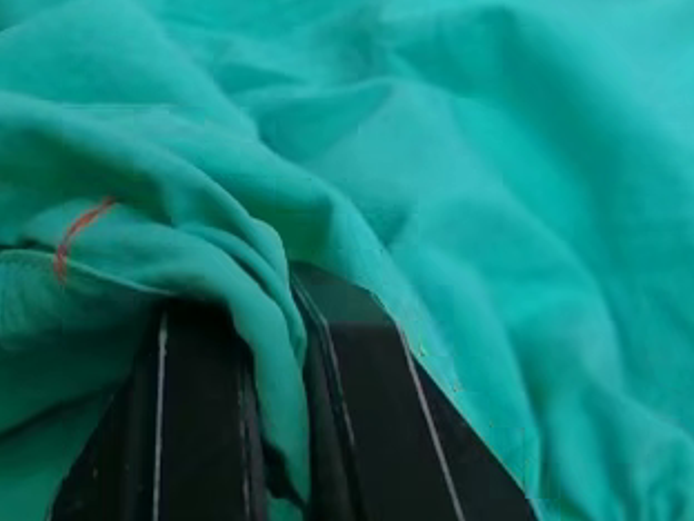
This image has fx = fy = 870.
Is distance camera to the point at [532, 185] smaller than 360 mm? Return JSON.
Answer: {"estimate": true}
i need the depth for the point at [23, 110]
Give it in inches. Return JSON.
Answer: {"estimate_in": 4}
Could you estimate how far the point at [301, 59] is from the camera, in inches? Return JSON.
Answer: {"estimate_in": 8}
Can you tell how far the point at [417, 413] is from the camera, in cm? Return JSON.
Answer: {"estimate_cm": 7}
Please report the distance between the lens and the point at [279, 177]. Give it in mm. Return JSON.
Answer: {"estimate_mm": 92}
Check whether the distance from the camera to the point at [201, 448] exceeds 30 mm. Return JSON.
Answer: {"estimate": true}
